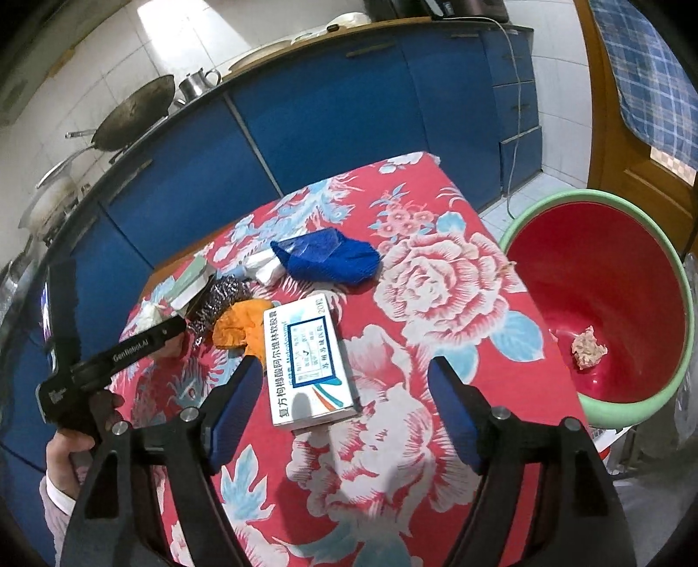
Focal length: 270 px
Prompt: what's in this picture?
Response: A wrist-camera view of a kitchen, with a small box and some crumpled items on a red floral tablecloth and a red-lined bin off to the right.

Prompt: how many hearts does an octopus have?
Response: An octopus has three hearts.

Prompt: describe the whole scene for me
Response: An open black gripper is over a table with a red floral cloth, which holds a white box with Chinese text and crumpled blue, orange and dark items. A tub with a red inside and pale green rim sits to the right with a crumpled scrap in it. Blue cabinets run along the tiled wall behind, with a wok on the counter, and a hand holds another black device at the left.

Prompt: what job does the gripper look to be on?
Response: Probably clearing items off the table

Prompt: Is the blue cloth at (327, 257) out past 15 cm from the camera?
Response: yes

